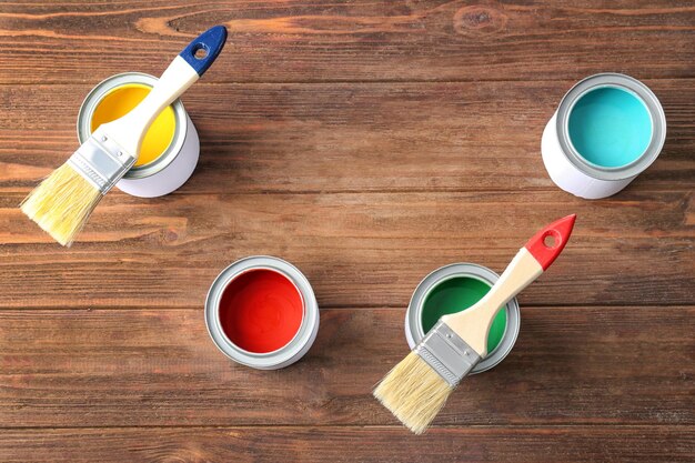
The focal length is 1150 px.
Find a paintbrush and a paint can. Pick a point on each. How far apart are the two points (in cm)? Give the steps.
Paintbrush: at (114, 148), depth ≈ 84.9 cm
Paint can: at (603, 136), depth ≈ 91.0 cm
Difference in the image plane ≈ 37.5 cm
Depth difference = 91.0 - 84.9 = 6.1 cm
Distance = √(difference in the image plane² + depth difference²) = √(37.5² + 6.1²) = 38.0 cm
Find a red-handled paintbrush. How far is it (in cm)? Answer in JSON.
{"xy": [463, 336], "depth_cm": 83.1}
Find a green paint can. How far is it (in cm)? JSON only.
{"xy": [459, 299], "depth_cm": 89.5}
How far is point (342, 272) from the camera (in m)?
0.92
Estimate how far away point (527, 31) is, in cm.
94.5
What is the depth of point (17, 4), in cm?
95.3
